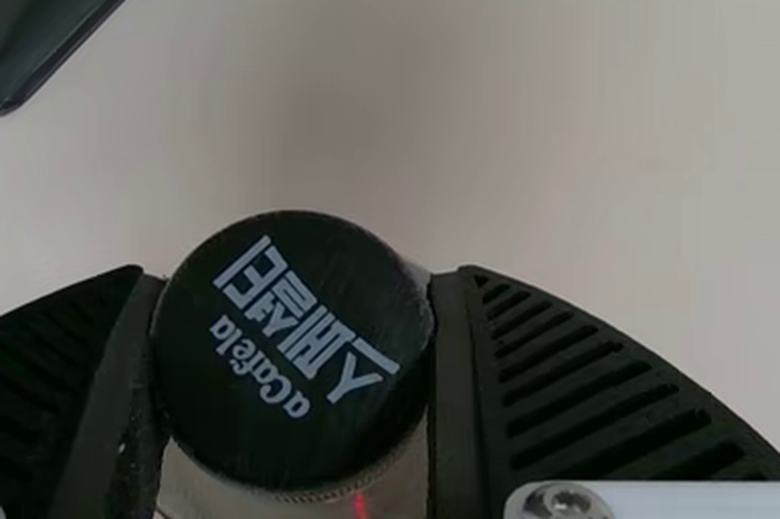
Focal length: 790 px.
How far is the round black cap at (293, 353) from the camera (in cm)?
11.2
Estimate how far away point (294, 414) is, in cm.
10.5
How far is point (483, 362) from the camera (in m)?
0.101
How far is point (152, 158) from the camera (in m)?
0.309
